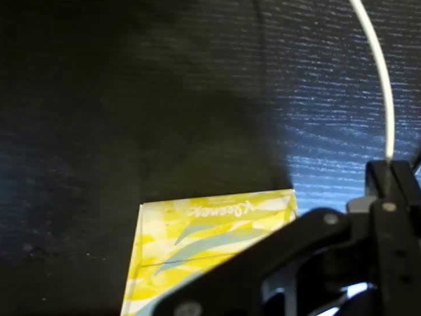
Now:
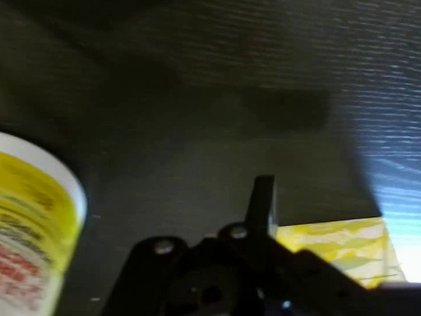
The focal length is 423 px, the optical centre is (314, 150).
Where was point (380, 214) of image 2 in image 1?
[289, 185]
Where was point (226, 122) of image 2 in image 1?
[87, 80]
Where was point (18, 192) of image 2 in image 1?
out of view
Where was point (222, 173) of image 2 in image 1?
[97, 139]
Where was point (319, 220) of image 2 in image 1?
[221, 192]
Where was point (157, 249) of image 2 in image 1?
on the gripper
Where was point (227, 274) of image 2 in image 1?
on the gripper
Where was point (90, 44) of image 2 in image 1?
out of view
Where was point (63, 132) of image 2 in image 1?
out of view
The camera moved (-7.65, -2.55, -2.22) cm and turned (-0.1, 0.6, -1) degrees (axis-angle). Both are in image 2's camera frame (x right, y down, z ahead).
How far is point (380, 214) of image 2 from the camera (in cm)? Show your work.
Match in image 1: (289, 185)
Lens distortion: small
With the camera's turn undone = (289, 185) rotated by (0.1, -0.6, 1) degrees = (284, 184)
Disparity in x = 284 - 380 = -96 px
Pixels from centre = 284 - 314 = -30 px
Depth = (focal length × move right - pixels from centre × move ahead) / disparity = (423 × (-7.65) - (-30) × (-2.22)) / (-96) = (-3235.95 - 66.6) / (-96) = -3302.55 / (-96) = 34.4 cm
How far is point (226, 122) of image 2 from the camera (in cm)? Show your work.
Match in image 1: (87, 80)
Lens distortion: small
With the camera's turn undone = (87, 80) rotated by (0.1, -0.6, 1) degrees = (82, 75)
Disparity in x = 82 - 226 = -144 px
Pixels from centre = 82 - 314 = -232 px
Depth = (focal length × move right - pixels from centre × move ahead) / disparity = (423 × (-7.65) - (-232) × (-2.22)) / (-144) = (-3235.95 - 515.04) / (-144) = -3750.99 / (-144) = 26.0 cm
